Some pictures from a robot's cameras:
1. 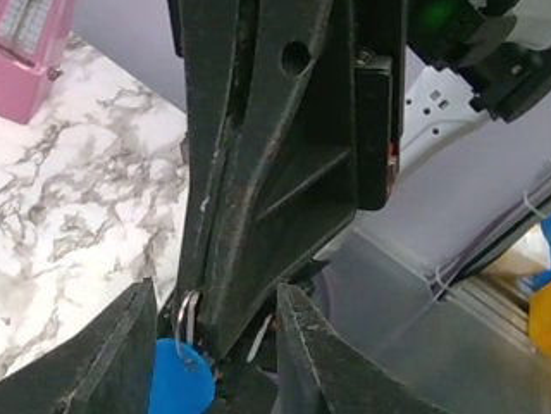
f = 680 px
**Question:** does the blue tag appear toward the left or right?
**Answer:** left

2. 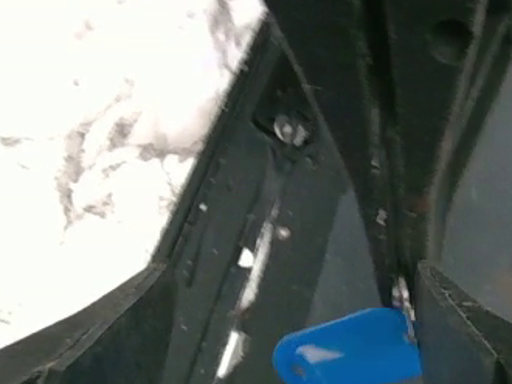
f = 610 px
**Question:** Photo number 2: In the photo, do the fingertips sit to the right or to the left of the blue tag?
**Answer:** left

